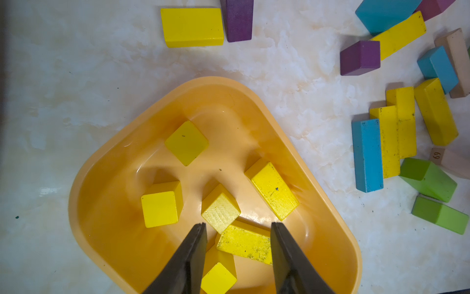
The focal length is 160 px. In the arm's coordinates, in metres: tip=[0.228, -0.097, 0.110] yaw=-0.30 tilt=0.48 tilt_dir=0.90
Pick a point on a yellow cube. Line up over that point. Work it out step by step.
Yellow cube: at (162, 199)
Where the gripper would land: (223, 192)
Gap right in the picture ~ -0.058 m
Gap up in the picture ~ -0.002 m
Picture right, in the arm's axes = (cos(yaw), sin(yaw)) = (cos(-0.30), sin(-0.30)) = (0.955, -0.296)
Picture up, in the arm's axes = (-sin(yaw), cos(yaw)) = (0.296, 0.955)
Move = gap right * picture right + gap up * picture up = -0.058 * (0.955, -0.296) + (-0.002) * (0.296, 0.955) = (-0.056, 0.015) m
New position = tip + move = (0.228, -0.097) + (-0.056, 0.015) = (0.172, -0.082) m
Length of the move = sqrt((-0.056)**2 + 0.015**2) = 0.058 m
Lined up before moving (within 0.02 m)? 0.058 >= 0.02, so no
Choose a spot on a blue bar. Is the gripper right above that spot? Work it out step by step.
Blue bar: at (366, 129)
Where the gripper would land: (223, 192)
Gap right in the picture ~ 0.187 m
Gap up in the picture ~ 0.059 m
Picture right, in the arm's axes = (cos(yaw), sin(yaw)) = (cos(-0.30), sin(-0.30)) = (0.955, -0.296)
Picture up, in the arm's axes = (-sin(yaw), cos(yaw)) = (0.296, 0.955)
Move = gap right * picture right + gap up * picture up = 0.187 * (0.955, -0.296) + 0.059 * (0.296, 0.955) = (0.196, 0.001) m
New position = tip + move = (0.228, -0.097) + (0.196, 0.001) = (0.424, -0.096) m
Length of the move = sqrt(0.196**2 + 0.001**2) = 0.196 m
Lined up (within 0.02 m)? 0.196 >= 0.02, so no
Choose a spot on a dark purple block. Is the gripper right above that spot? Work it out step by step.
Dark purple block: at (428, 10)
Where the gripper would land: (223, 192)
Gap right in the picture ~ 0.273 m
Gap up in the picture ~ 0.206 m
Picture right, in the arm's axes = (cos(yaw), sin(yaw)) = (cos(-0.30), sin(-0.30)) = (0.955, -0.296)
Picture up, in the arm's axes = (-sin(yaw), cos(yaw)) = (0.296, 0.955)
Move = gap right * picture right + gap up * picture up = 0.273 * (0.955, -0.296) + 0.206 * (0.296, 0.955) = (0.322, 0.116) m
New position = tip + move = (0.228, -0.097) + (0.322, 0.116) = (0.550, 0.019) m
Length of the move = sqrt(0.322**2 + 0.116**2) = 0.342 m
Lined up (within 0.02 m)? 0.342 >= 0.02, so no
